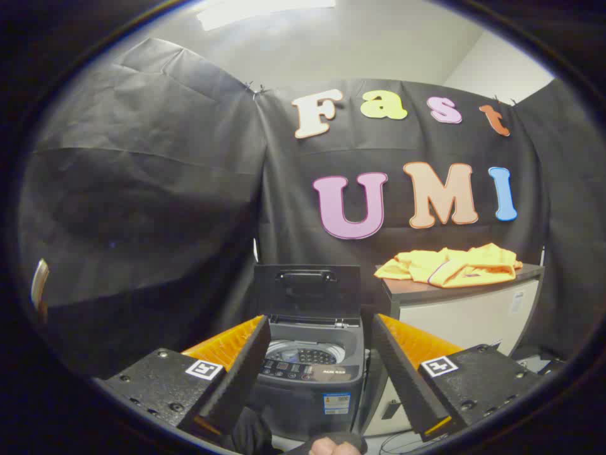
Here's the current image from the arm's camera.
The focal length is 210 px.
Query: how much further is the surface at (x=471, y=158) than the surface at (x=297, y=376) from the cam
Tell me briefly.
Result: Roughly 31.9 centimetres.
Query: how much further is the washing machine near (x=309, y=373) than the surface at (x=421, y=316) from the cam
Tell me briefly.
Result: Roughly 7.0 centimetres.
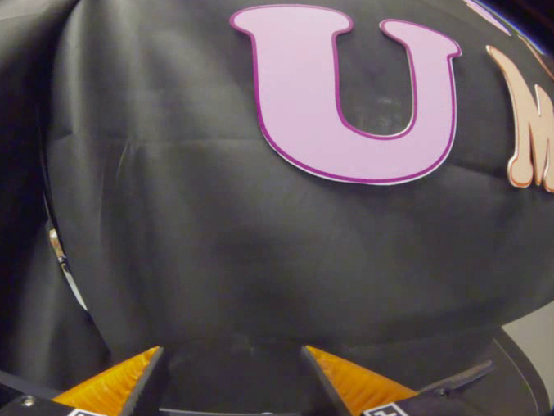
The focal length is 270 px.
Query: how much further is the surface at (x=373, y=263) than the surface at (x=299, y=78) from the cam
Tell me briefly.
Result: Roughly 7.0 centimetres.
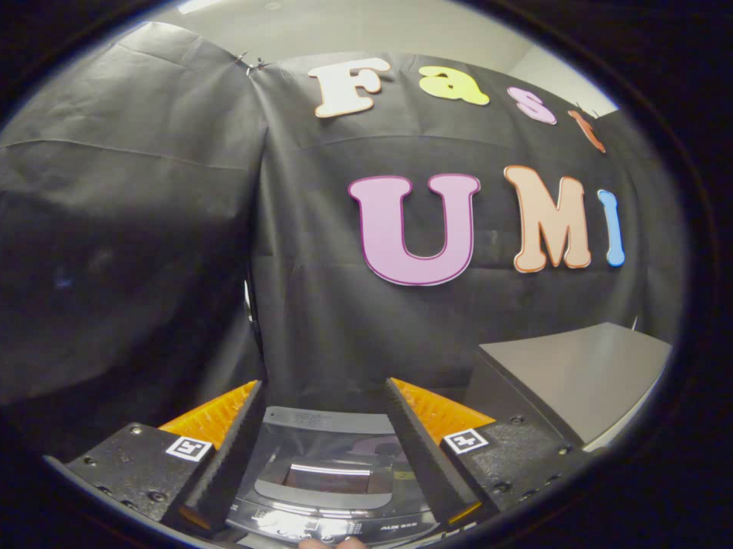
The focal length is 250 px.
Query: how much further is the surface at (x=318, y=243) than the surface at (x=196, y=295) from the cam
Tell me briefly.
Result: Roughly 22.4 centimetres.
